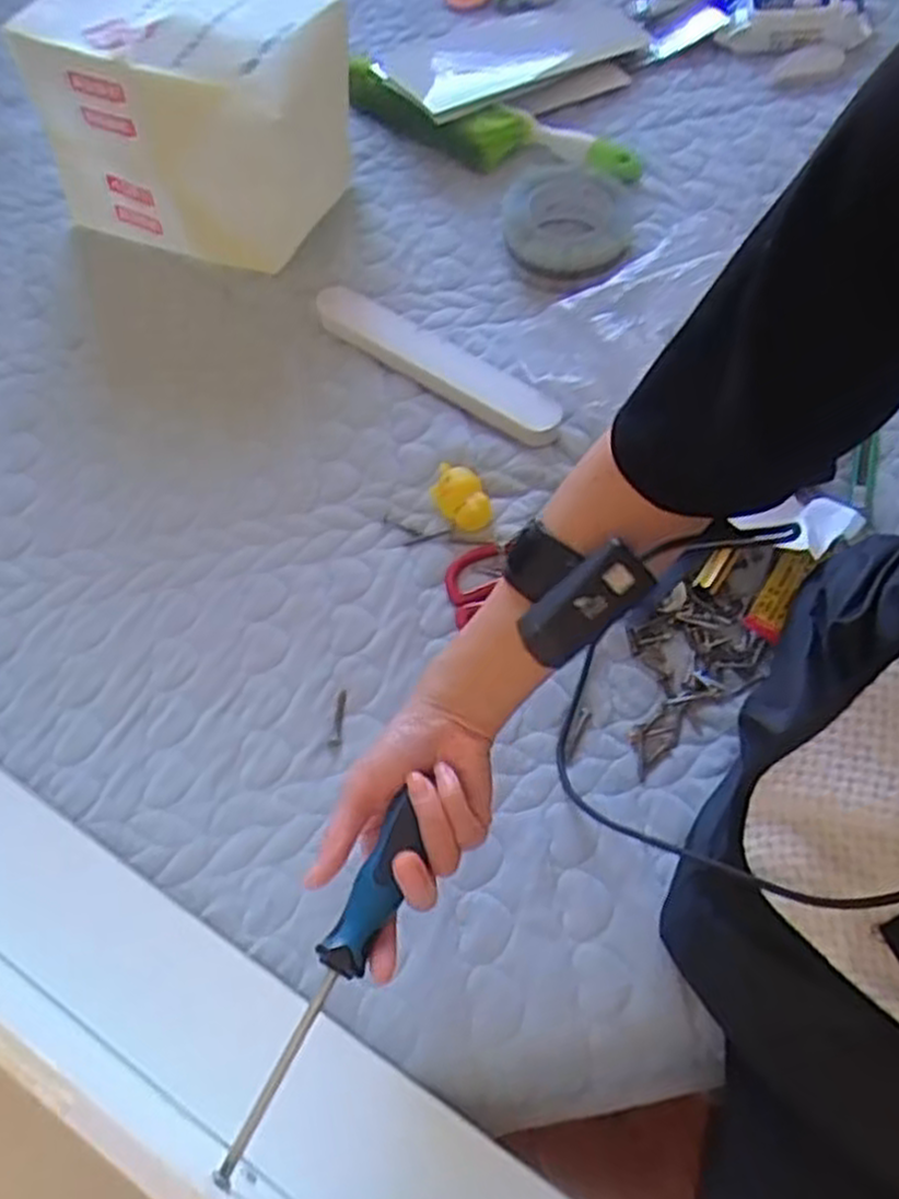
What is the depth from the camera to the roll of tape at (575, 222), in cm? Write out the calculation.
Edges: (501, 222), (632, 222)
Physical size across the line of sight: about 12.5 cm
Size in pixels = 632 - 501 = 131 px
Focal length: about 860 px
Distance from the camera = focal length * physical size / size in pixels = 860 * 12.5 / 131 = 82.1 cm
